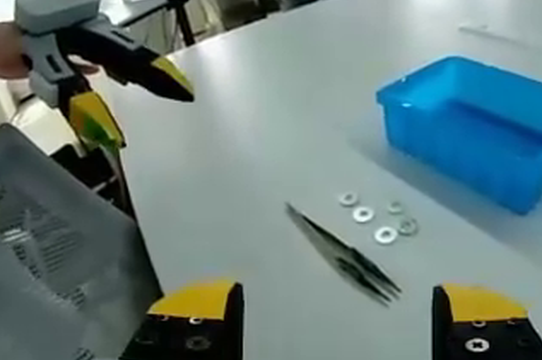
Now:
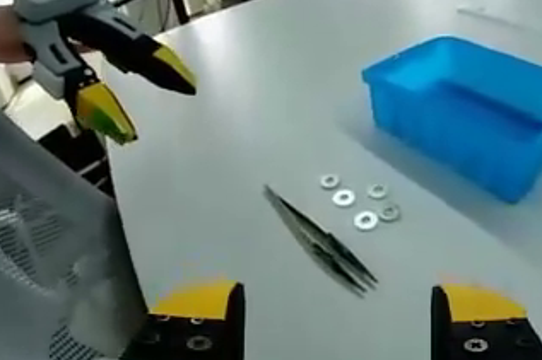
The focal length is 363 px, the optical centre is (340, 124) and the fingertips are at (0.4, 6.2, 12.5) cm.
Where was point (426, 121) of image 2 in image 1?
[438, 139]
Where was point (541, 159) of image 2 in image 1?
out of view
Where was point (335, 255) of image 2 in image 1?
[359, 268]
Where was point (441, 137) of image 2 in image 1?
[453, 154]
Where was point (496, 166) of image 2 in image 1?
[506, 180]
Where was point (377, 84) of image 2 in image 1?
[389, 105]
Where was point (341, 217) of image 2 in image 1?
[361, 232]
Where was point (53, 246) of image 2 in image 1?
[66, 260]
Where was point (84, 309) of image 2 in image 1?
[105, 324]
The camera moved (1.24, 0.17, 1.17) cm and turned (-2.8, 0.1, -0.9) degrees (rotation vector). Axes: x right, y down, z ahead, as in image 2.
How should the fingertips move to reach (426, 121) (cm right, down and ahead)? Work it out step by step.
In image 1: (438, 139)
Lens distortion: too large to triangulate
Depth by eye: about 27.3 cm
Right of the camera = (x - centre x) * depth / focal length = (426 - 340) * 27.3 / 363 = 6.5 cm
Down from the camera = (y - centre y) * depth / focal length = (121 - 124) * 27.3 / 363 = -0.2 cm
From the fingertips = (right, down, depth) - fingertips = (6.5, -0.2, 27.3) - (0.4, 6.2, 12.5) = (6.1, -6.4, 14.8) cm
Would the fingertips close on that exact spot? no
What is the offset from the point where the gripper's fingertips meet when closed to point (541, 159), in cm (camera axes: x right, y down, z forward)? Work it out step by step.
In image 1: out of view, so can't triangulate
Depth by eye: about 21.5 cm
Right of the camera: about 13.4 cm
Down from the camera: about 2.3 cm
From the fingertips = (right, down, depth) - fingertips = (13.4, 2.3, 21.5) - (0.4, 6.2, 12.5) = (13.0, -3.9, 9.0) cm
Would the fingertips close on that exact spot? no
